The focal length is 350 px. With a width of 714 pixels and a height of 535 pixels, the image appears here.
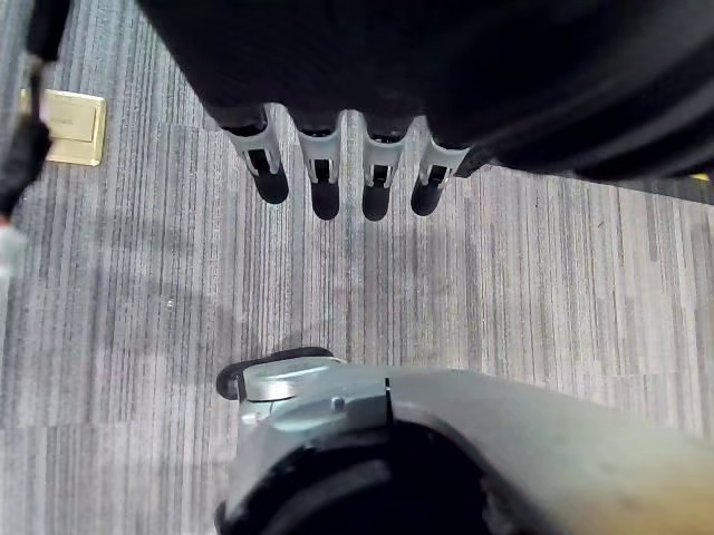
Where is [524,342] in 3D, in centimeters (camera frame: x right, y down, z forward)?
(31.7, 11.1, 69.0)

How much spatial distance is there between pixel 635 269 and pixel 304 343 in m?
0.79

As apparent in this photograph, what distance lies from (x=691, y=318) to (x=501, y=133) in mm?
1122

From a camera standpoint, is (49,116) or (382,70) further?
(49,116)

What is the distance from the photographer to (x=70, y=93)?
51.8 cm

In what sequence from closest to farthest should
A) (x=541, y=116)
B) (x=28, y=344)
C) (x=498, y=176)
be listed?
(x=541, y=116) < (x=28, y=344) < (x=498, y=176)

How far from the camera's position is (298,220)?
598 mm

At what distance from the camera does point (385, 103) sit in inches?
2.79

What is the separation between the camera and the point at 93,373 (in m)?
0.48

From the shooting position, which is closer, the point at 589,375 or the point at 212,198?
the point at 212,198

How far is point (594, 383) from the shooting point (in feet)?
2.40

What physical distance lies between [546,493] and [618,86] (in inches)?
2.74

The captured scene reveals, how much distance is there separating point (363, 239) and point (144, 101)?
0.41 m

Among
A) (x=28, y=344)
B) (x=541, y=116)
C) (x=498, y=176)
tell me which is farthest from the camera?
(x=498, y=176)

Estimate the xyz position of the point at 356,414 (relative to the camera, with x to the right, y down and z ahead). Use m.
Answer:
(-0.003, 0.049, 0.133)

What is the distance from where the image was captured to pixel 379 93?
6.9cm

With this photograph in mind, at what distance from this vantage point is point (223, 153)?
1.883ft

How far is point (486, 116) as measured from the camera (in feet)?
0.21

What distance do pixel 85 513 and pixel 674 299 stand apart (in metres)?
1.23

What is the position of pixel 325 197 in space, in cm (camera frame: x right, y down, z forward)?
(-1.9, -4.4, 17.0)

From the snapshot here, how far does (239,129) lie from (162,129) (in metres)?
0.55

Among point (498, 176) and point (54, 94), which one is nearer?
point (54, 94)

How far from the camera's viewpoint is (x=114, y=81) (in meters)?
0.54
